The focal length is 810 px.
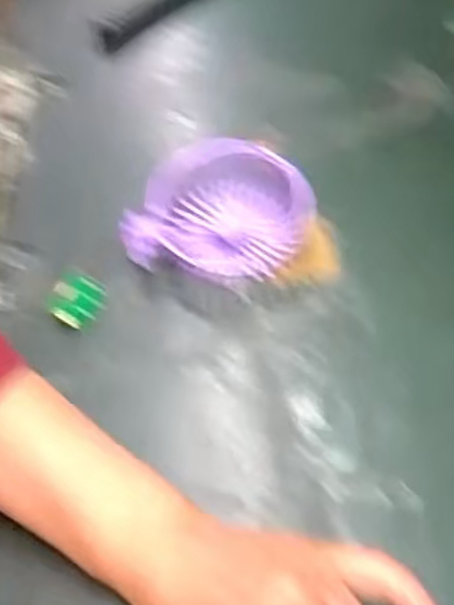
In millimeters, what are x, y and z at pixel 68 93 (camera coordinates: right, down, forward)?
(-114, -150, 574)

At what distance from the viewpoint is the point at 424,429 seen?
0.44 m

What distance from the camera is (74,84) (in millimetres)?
576

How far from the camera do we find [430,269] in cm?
49.3

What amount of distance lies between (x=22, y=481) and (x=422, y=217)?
290 millimetres

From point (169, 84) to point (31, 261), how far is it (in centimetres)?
16.9

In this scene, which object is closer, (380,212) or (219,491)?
(219,491)

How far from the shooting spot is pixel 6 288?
1.632 ft

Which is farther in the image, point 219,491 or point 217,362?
point 217,362

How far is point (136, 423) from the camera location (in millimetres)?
448

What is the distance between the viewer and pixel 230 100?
1.866 ft

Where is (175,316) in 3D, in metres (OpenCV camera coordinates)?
(-0.031, 0.008, 0.484)

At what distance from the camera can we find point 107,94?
22.56 inches

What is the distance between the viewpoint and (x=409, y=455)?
0.43m

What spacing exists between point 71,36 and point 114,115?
0.09 meters

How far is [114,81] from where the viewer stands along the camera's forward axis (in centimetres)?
57.9

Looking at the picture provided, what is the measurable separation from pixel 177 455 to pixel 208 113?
25.2 centimetres

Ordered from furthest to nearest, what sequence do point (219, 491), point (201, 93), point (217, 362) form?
point (201, 93) → point (217, 362) → point (219, 491)

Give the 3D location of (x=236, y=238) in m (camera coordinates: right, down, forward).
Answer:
(0.006, -0.040, 0.495)

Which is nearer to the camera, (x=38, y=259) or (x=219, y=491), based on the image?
(x=219, y=491)

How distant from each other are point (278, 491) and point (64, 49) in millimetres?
375

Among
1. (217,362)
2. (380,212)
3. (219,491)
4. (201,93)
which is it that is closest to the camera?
(219,491)

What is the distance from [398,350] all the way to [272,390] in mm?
76
